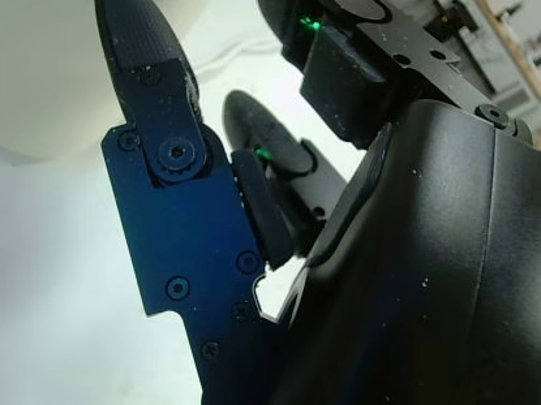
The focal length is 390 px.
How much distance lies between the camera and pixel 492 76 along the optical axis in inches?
111.71

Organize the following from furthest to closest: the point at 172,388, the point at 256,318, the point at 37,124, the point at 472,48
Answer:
the point at 472,48 → the point at 172,388 → the point at 37,124 → the point at 256,318

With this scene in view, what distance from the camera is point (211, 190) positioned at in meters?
0.077

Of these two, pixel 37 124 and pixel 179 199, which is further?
pixel 37 124

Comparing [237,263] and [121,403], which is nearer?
[237,263]

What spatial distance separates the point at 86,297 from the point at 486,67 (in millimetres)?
3321

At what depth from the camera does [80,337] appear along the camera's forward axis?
0.632 feet

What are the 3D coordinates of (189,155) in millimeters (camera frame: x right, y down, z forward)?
(-16, -9, 77)

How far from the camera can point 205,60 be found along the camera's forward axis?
33.5 centimetres

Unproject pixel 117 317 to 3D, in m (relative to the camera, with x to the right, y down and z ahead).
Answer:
(-0.079, 0.059, 0.210)

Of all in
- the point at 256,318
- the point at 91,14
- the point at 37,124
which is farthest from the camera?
the point at 37,124

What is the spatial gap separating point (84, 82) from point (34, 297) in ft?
0.330

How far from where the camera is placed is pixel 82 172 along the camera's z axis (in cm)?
22.9

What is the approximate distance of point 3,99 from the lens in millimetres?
170

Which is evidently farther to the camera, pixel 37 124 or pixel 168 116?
pixel 37 124

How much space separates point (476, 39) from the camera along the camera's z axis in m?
2.811

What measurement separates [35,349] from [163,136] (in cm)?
15.0

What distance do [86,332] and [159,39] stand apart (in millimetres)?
163

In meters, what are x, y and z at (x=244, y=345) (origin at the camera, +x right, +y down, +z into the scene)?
(-0.005, 0.026, 0.071)

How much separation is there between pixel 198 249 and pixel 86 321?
153 millimetres

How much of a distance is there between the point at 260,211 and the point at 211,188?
0.011 metres

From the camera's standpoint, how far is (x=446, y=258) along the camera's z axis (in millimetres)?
59

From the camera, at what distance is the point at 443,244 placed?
5.9cm
